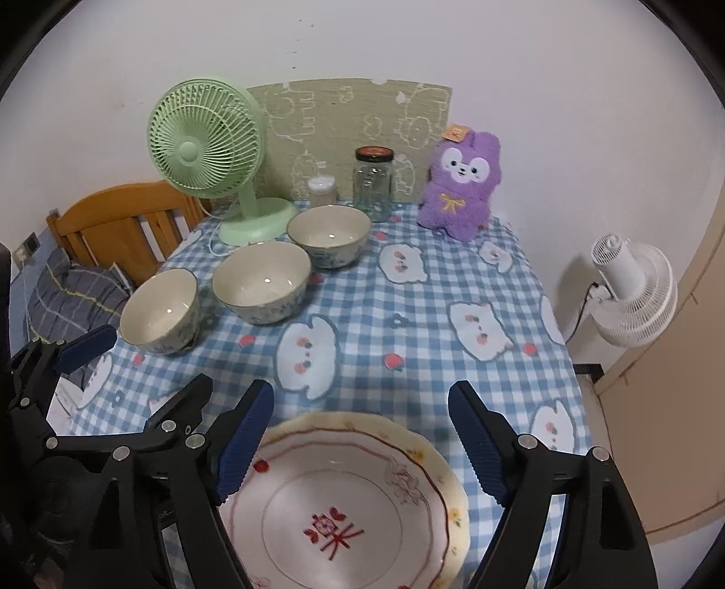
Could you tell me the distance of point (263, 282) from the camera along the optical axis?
364mm

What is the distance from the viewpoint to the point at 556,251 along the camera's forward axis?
610mm

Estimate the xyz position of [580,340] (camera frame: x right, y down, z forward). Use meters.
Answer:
(0.929, 0.124, 0.906)

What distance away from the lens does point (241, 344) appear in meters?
0.33

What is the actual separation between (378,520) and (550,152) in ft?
2.30

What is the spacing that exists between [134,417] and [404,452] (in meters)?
0.32

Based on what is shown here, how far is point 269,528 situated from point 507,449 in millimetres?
209

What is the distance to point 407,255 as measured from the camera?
0.46 meters

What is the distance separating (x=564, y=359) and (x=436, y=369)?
198 millimetres

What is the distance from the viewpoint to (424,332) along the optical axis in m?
0.34

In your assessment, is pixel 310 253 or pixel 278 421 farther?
pixel 310 253

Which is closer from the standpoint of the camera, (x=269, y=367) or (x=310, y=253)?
(x=269, y=367)

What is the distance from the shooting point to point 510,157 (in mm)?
464

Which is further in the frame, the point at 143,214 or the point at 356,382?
the point at 143,214

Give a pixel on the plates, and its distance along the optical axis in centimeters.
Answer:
[345,499], 19.6 centimeters

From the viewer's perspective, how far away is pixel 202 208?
58.2 centimetres

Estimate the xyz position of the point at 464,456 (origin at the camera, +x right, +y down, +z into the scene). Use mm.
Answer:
(104, 145, 238)

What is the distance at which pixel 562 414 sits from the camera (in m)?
0.26
